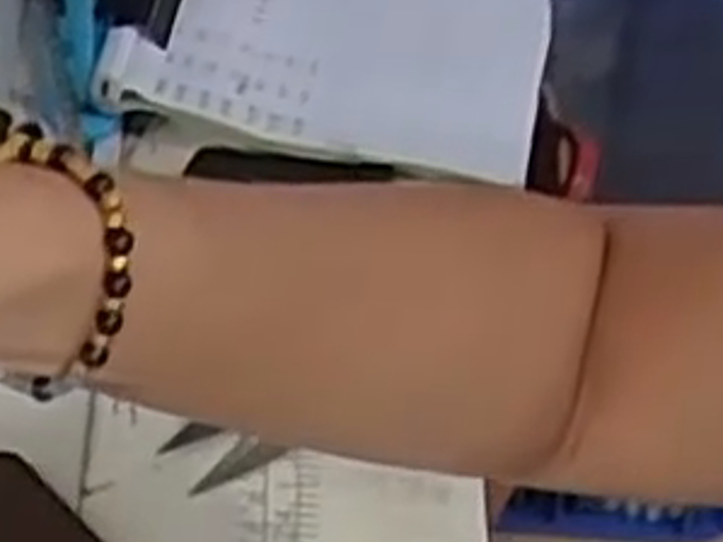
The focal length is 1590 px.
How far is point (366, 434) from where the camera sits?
372mm

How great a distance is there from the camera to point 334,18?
1.807ft

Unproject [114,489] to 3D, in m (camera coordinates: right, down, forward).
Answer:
(-0.070, 0.062, 0.449)

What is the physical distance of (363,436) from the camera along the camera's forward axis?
374 millimetres

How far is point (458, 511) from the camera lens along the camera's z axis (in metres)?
0.445

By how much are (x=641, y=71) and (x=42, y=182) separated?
0.593 meters

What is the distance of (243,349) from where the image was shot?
1.060 feet

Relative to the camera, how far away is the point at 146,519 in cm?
44.6

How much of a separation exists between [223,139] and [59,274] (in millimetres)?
252

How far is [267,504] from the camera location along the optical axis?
44.4 cm

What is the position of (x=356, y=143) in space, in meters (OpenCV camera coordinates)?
(-0.002, -0.041, 0.519)

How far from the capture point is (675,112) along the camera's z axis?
33.74 inches

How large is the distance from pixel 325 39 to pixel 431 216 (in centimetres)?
18.4

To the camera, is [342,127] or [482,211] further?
[342,127]

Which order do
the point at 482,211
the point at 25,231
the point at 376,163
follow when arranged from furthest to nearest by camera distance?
the point at 376,163, the point at 482,211, the point at 25,231

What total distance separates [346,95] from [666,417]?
0.625 feet

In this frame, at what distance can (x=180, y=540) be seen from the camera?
1.454 feet

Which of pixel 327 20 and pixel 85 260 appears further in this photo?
pixel 327 20

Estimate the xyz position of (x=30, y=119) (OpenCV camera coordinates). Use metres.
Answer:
(-0.112, -0.051, 0.528)

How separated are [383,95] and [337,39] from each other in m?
0.028

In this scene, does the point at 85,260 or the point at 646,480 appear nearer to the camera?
the point at 85,260

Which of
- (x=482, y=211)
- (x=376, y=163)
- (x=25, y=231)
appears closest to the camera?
(x=25, y=231)

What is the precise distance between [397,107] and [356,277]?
0.197 meters
